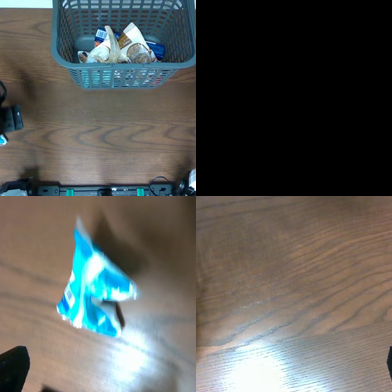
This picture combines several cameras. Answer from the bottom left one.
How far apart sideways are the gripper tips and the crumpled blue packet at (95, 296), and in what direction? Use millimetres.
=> 21 millimetres left to line up with the crumpled blue packet at (95, 296).
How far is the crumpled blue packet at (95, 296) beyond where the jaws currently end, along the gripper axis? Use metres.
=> The crumpled blue packet at (95, 296) is 0.130 metres ahead.
